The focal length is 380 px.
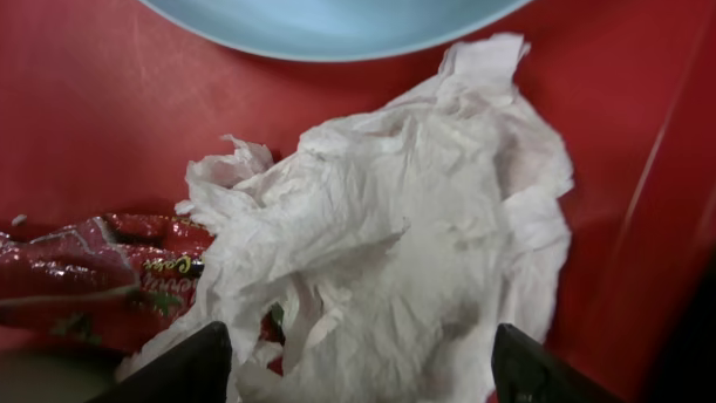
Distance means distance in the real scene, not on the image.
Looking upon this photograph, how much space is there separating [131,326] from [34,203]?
2.75 inches

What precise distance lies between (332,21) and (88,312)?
4.61 inches

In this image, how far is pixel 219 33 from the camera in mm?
118

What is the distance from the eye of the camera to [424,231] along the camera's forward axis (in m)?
0.10

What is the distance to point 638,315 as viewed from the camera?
4.37 inches

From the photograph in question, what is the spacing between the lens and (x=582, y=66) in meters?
0.12

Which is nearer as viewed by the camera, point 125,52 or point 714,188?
point 714,188

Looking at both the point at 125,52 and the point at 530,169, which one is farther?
the point at 125,52

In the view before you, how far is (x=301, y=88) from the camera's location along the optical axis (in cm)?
12.9

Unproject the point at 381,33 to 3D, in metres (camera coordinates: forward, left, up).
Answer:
(0.112, -0.007, 0.050)

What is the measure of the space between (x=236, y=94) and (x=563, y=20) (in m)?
0.11

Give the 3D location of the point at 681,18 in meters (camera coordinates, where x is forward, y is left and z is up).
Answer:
(0.114, -0.098, 0.056)

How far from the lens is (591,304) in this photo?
12.1 cm

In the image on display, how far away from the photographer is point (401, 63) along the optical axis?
0.408 feet

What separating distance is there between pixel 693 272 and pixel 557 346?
0.04 m

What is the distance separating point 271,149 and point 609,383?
0.424 feet

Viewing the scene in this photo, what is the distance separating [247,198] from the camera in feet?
0.37

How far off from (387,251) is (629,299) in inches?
2.97

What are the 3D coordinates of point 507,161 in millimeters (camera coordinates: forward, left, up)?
(107, -43, 11)

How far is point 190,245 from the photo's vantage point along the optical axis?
11.3 centimetres

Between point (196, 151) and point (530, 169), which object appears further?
point (196, 151)
